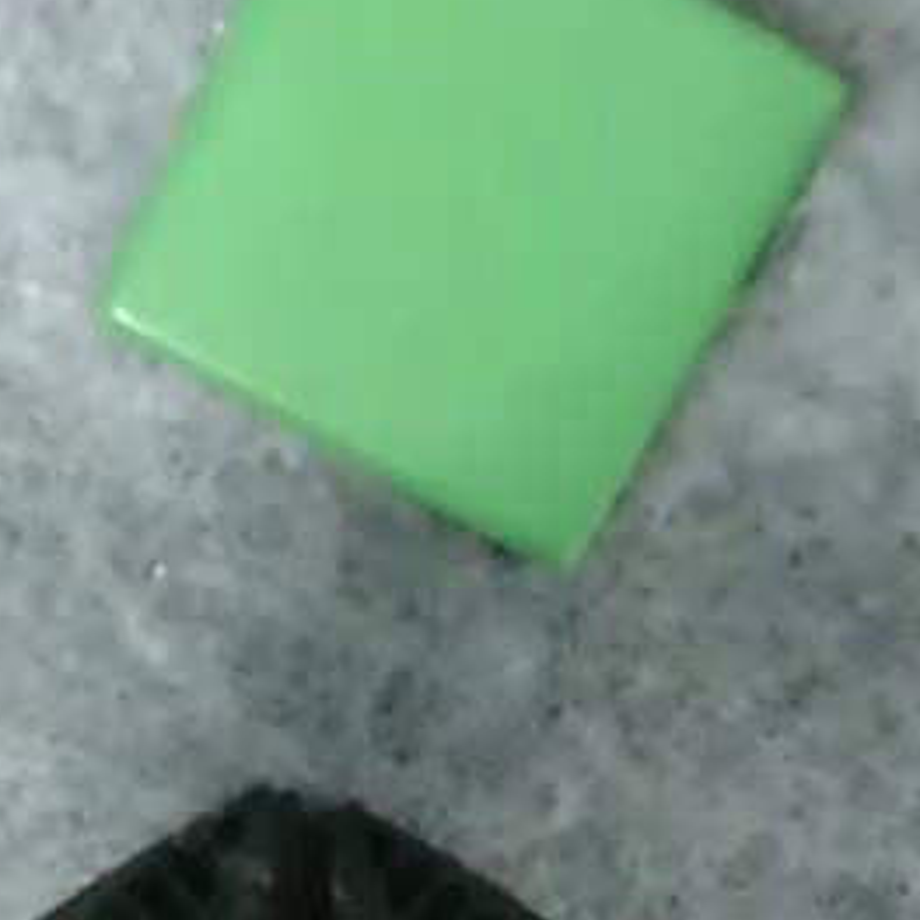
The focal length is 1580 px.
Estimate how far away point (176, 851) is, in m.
0.108
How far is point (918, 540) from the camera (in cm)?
11.2
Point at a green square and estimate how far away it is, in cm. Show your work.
Pixel: (480, 169)
Opposite edges: (216, 45), (715, 329)
Size in the image = √((715 - 216)² + (329 - 45)²) = 574 px
Physical size ≈ 3.5 cm
Distance = focal length · physical size / size in the image = 1580 · 3.5 / 574 = 9.6 cm
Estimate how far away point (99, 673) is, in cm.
11.3
